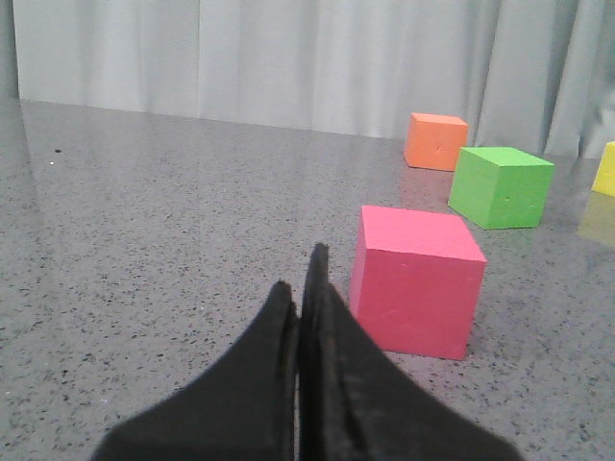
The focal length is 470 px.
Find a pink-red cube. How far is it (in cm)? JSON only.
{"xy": [415, 279], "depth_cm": 24.0}
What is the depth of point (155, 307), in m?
0.27
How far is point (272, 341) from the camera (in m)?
0.08
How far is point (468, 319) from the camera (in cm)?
24.6
